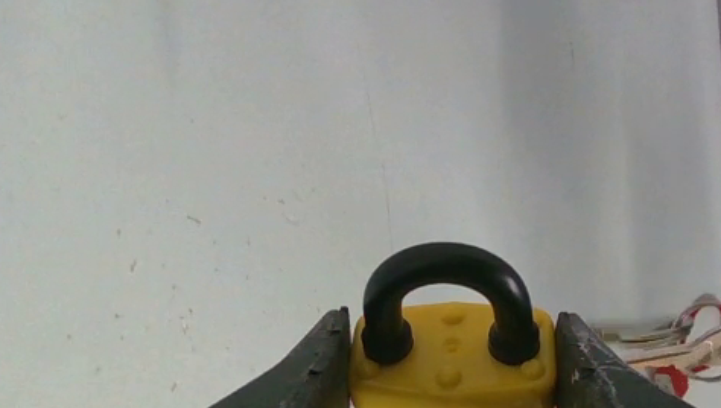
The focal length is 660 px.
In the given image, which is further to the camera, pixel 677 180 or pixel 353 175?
pixel 677 180

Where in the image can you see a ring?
(692, 343)

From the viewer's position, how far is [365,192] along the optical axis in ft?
1.339

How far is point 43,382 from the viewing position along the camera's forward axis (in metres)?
0.310

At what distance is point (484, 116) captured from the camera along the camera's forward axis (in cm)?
46.6

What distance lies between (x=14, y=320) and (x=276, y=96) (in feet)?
0.559

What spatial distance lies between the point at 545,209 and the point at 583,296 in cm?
7.8

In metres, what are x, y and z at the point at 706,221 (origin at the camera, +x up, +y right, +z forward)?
(-0.016, 0.341, 0.602)

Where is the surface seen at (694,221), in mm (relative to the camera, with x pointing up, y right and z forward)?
(-15, 322, 591)

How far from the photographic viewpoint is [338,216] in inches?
15.59

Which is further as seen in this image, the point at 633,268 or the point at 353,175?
the point at 633,268

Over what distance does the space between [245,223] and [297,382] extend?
0.878 feet

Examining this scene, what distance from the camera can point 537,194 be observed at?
48.4 cm

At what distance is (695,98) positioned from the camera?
0.618m

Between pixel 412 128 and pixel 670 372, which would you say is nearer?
pixel 412 128

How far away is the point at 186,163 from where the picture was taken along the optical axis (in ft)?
1.166

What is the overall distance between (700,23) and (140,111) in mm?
558

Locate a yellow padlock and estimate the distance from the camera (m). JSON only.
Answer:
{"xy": [455, 407], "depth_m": 0.128}

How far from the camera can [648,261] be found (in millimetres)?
545
